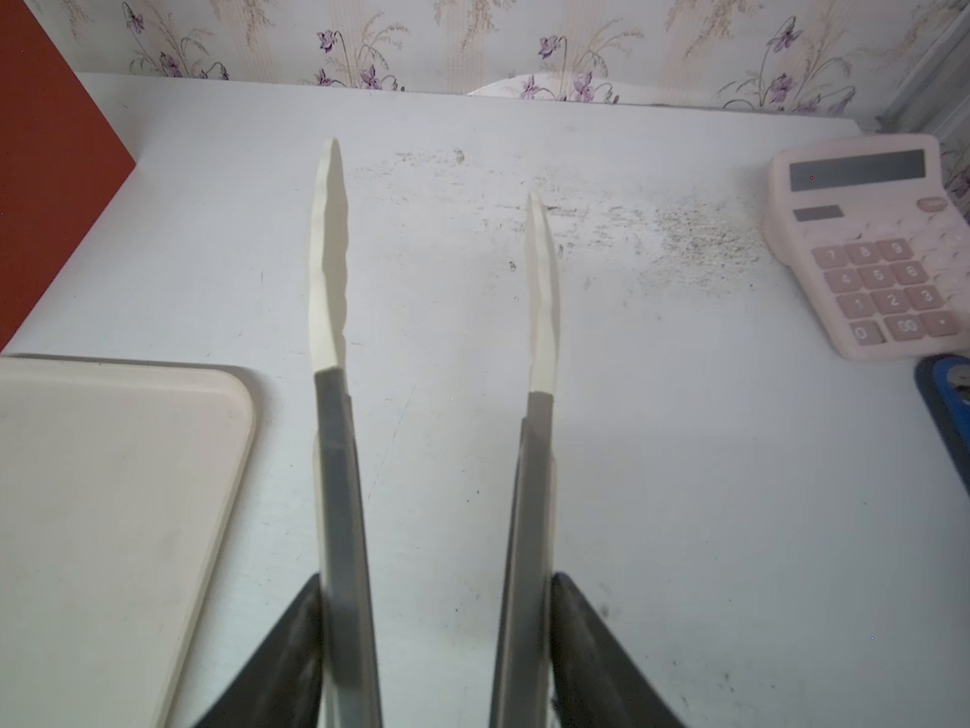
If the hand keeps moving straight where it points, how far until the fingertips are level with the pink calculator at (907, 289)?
approximately 19.1 cm
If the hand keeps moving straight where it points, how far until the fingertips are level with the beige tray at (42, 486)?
approximately 11.4 cm
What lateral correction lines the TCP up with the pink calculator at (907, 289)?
30.2 cm to the right
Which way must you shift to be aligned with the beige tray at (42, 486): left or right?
left
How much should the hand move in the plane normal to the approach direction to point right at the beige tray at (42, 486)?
22.4 cm to the left / 7.6 cm down
